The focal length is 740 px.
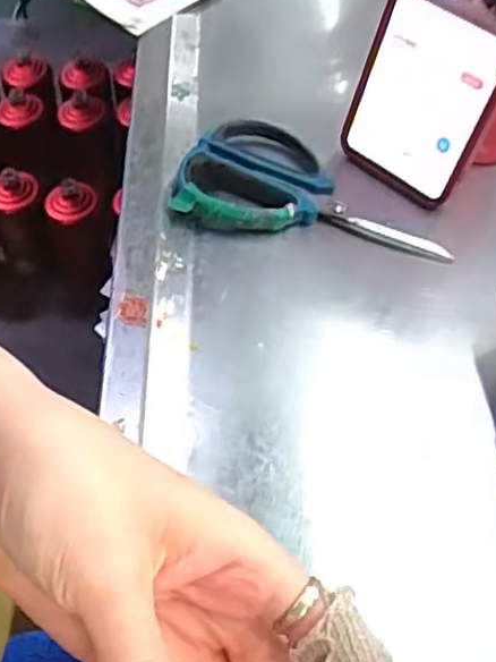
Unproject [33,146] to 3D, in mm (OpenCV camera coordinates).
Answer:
(-334, -277, 1166)

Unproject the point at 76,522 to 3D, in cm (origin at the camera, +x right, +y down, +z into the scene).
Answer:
(-4.6, 5.1, 19.0)

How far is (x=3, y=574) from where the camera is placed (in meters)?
0.214

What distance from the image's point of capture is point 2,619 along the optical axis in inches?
14.97

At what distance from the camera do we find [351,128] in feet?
1.607

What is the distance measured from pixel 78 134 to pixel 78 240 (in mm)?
180

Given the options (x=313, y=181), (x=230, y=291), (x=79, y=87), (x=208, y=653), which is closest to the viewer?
(x=208, y=653)

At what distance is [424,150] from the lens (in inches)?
18.50

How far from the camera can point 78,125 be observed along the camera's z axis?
1213mm

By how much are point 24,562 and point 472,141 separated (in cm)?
36.8

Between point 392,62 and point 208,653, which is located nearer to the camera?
point 208,653

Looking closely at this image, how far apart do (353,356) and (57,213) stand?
76.8cm

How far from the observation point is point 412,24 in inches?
17.82

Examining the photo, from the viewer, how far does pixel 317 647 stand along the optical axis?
8.22 inches

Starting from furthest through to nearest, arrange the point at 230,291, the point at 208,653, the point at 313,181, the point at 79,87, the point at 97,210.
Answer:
the point at 79,87 → the point at 97,210 → the point at 313,181 → the point at 230,291 → the point at 208,653

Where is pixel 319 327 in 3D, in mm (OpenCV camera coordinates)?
(38, 0, 417)

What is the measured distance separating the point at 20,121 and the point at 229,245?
879 mm

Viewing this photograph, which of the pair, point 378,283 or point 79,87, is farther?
point 79,87

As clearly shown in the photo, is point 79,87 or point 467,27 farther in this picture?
point 79,87

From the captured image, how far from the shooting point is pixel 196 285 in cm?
43.0

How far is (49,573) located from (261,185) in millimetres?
330

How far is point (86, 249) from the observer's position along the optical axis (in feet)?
3.689

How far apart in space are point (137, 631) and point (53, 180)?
985mm
